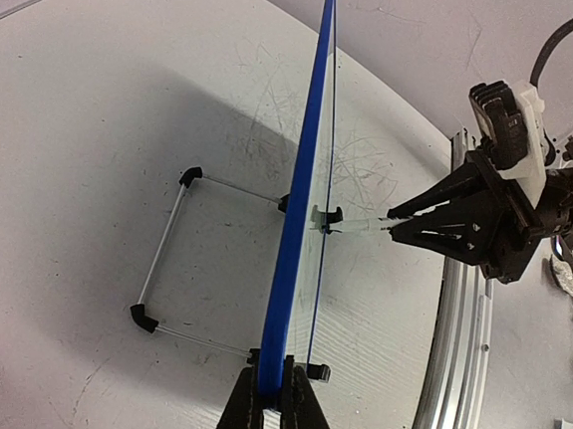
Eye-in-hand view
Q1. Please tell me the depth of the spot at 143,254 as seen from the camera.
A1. 26.6 centimeters

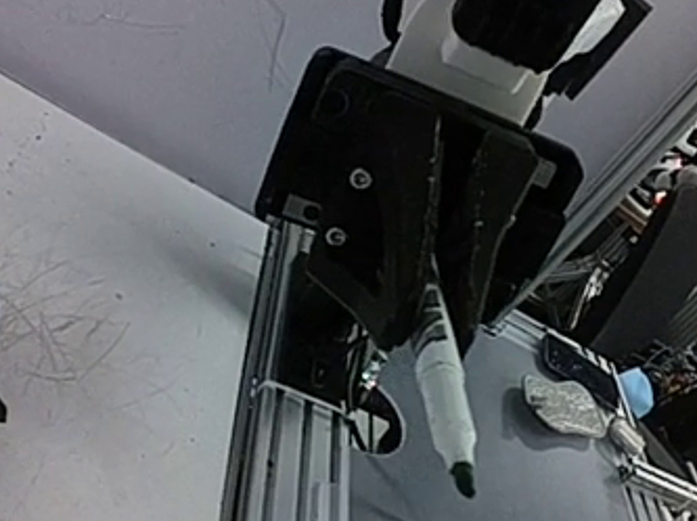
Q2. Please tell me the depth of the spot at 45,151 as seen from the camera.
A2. 69.6 centimeters

